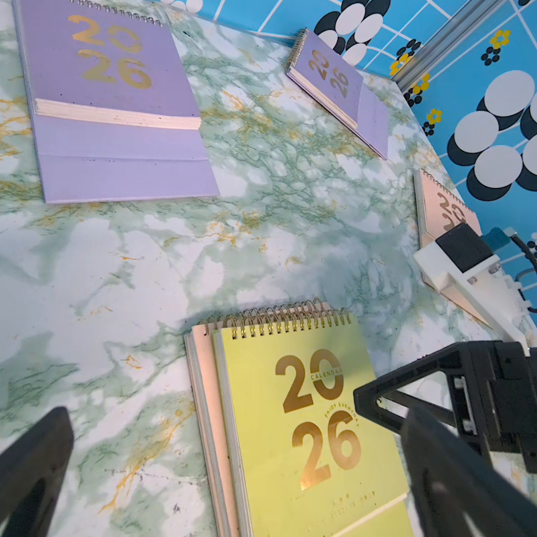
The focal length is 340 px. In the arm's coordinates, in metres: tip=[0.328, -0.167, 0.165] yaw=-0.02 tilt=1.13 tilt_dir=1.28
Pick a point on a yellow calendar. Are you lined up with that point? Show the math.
Yellow calendar: at (317, 466)
Going straight down, the gripper lands at: (106, 449)
Error right in the image ≈ 0.142 m
Error up in the image ≈ -0.008 m
Image right, in the arm's axes = (cos(yaw), sin(yaw)) = (cos(-0.02), sin(-0.02)) = (1.000, -0.020)
Image up, in the arm's axes = (-sin(yaw), cos(yaw)) = (0.020, 1.000)
Move = error right × image right + error up × image up = 0.142 × (1.000, -0.020) + (-0.008) × (0.020, 1.000) = (0.142, -0.011) m
New position = tip + move = (0.328, -0.167) + (0.142, -0.011) = (0.470, -0.178) m
Length of the move = √(0.142² + (-0.011)²) = 0.142 m
Lined up (within 0.02 m)? 0.142 ≥ 0.02, so no
